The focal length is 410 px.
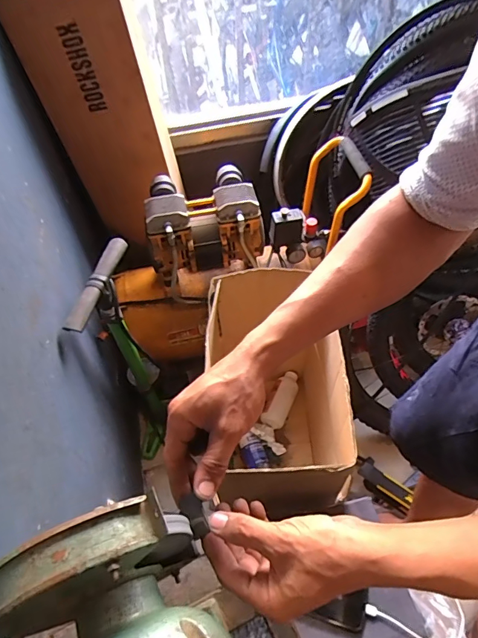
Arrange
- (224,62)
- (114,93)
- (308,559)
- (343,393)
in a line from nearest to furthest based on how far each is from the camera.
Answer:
(308,559)
(343,393)
(114,93)
(224,62)

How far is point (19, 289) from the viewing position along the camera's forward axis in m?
0.61

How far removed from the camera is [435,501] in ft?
2.72

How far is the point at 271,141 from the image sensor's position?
127.5 centimetres

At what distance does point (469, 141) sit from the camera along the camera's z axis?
0.31m

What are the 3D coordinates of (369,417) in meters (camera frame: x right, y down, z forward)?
(0.366, 0.278, 1.151)

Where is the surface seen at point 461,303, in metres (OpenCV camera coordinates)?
(0.575, -0.037, 1.078)

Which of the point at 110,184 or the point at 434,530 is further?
the point at 110,184

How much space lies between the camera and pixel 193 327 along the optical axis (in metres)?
1.18

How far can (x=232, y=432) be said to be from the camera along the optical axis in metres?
0.35

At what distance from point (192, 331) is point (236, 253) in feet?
0.86

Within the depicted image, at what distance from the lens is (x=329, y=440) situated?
1.09 m

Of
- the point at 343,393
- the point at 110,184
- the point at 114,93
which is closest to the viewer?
the point at 343,393

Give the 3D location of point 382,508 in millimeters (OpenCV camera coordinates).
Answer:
(384, 510, 1088)

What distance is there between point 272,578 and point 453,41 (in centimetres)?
116.4

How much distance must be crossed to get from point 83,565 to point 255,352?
0.687ft

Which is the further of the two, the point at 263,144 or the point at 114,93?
the point at 263,144

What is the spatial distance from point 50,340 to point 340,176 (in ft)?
2.83

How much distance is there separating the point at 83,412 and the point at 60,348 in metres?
0.14

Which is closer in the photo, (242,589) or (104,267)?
(242,589)

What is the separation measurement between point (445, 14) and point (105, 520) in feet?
3.97

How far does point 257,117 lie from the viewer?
1.30 metres

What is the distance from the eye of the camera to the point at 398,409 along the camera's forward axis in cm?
81.5
